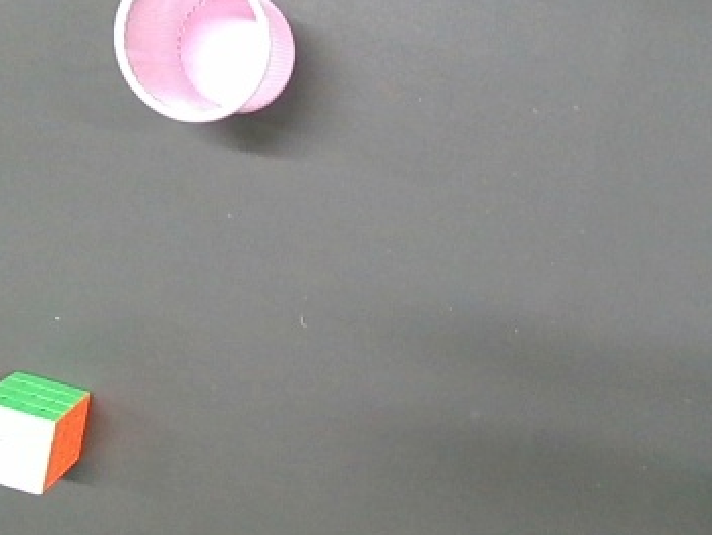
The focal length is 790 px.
**Less than 30cm from the camera: is that where the pink cup at pixel column 204, row 41 is?**
no

**Less than 100cm from the camera: is that where point column 670, row 251 is?**
yes

**Less than 34cm from the camera: is that where point column 194, row 279 is?**
no

**Less than 80cm from the camera: is that where point column 470, row 275 is?**
yes

**Less than 120cm from the camera: is that where point column 3, row 145 is?**
yes

**Less than 90cm from the camera: is that where point column 580, row 39 is?**
yes

**How far away does point column 377, row 389 sit from the point where this was shot?**
59.3cm

